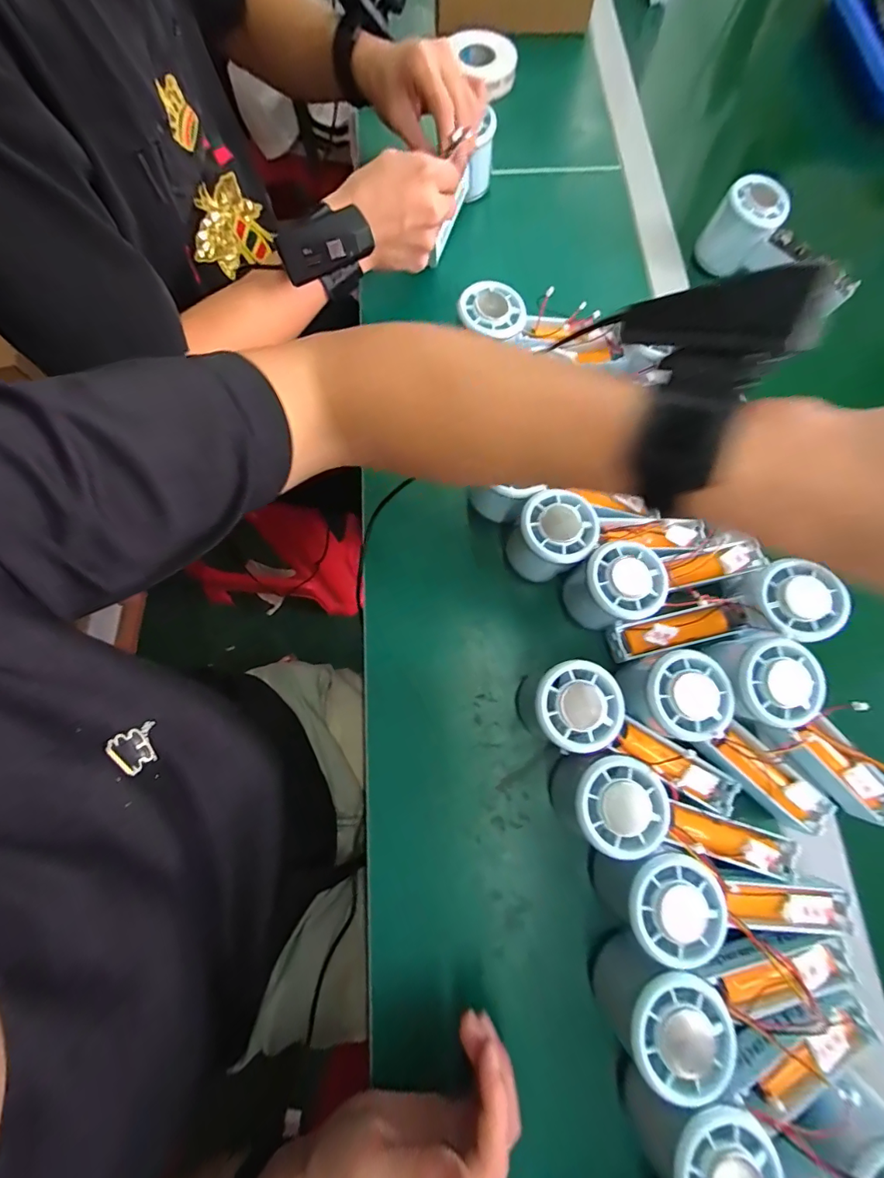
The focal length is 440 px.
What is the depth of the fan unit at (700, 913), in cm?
27.6
